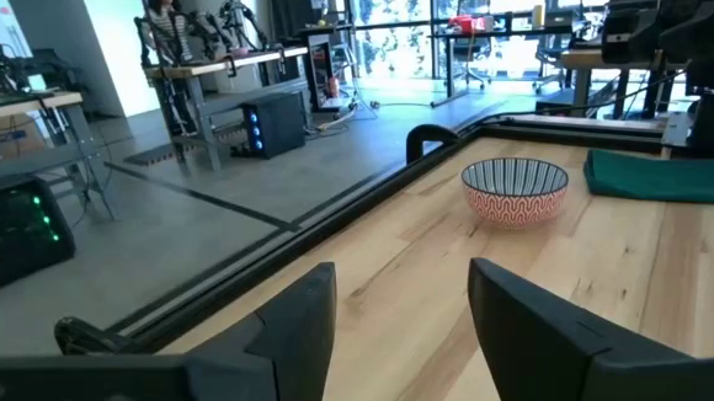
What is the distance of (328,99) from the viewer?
4.297 meters

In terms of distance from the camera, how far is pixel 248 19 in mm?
3453

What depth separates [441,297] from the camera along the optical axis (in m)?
0.369

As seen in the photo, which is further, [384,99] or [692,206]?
[384,99]

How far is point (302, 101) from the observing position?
3.524 meters

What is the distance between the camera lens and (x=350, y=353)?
317mm

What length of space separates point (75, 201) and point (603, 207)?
3461 millimetres

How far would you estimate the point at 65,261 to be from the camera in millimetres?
2197

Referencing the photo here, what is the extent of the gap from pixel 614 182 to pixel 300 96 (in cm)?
321.0

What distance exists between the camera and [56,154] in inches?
91.96

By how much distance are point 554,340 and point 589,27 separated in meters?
3.924

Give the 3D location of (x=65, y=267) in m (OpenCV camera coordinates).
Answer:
(-1.562, 0.361, 2.136)

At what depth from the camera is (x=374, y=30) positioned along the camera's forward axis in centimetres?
469.7

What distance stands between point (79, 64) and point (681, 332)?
18.576ft

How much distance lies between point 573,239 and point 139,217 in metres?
2.728

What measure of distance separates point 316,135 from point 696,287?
3.648 m

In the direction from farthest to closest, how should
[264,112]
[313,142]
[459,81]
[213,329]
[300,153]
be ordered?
1. [459,81]
2. [313,142]
3. [300,153]
4. [264,112]
5. [213,329]

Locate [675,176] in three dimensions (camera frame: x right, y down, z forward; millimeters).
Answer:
(428, -32, 524)

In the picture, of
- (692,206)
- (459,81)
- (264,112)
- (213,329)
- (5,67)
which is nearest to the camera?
(213,329)

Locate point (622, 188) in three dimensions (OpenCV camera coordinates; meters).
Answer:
(0.343, -0.015, 0.507)

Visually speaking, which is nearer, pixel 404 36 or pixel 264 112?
pixel 264 112

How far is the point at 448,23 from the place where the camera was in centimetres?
387.6
